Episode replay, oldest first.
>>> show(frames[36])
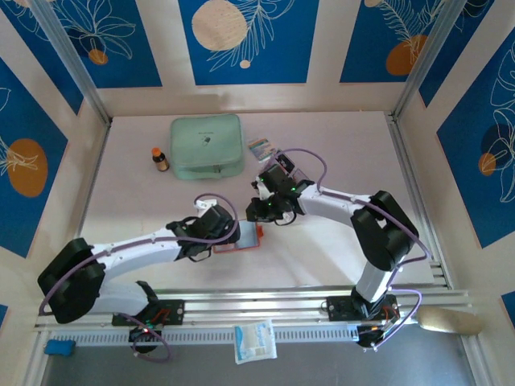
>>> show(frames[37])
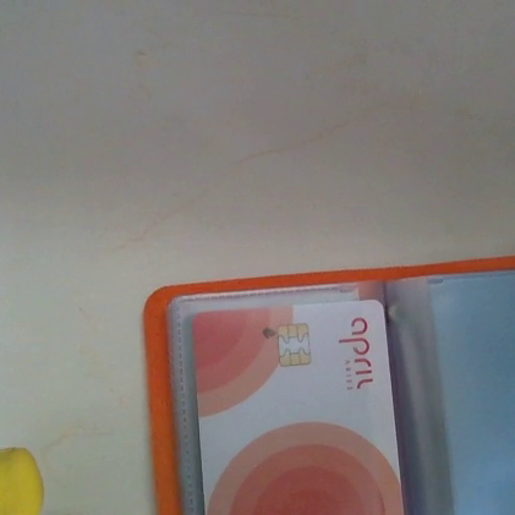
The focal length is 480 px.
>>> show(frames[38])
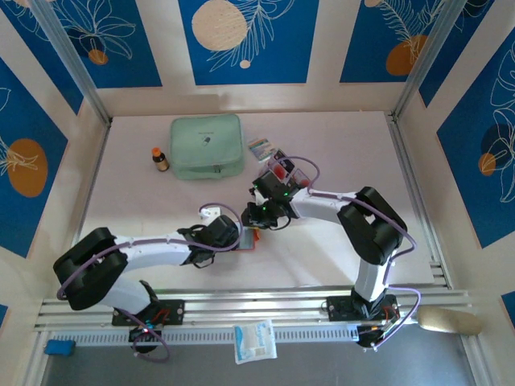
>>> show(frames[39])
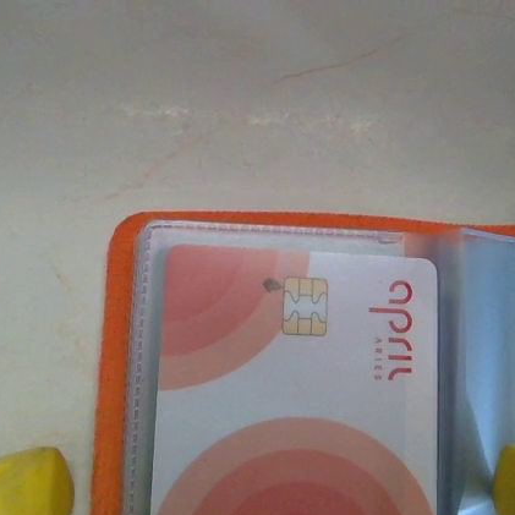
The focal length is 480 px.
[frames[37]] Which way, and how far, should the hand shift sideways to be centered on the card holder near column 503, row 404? I'd say 2.6 in to the right.
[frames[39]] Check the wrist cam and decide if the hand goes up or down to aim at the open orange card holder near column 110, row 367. Up.
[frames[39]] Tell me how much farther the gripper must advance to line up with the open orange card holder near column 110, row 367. 0.5 in along the approach axis.
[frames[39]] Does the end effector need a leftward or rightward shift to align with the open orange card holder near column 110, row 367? The answer is left.
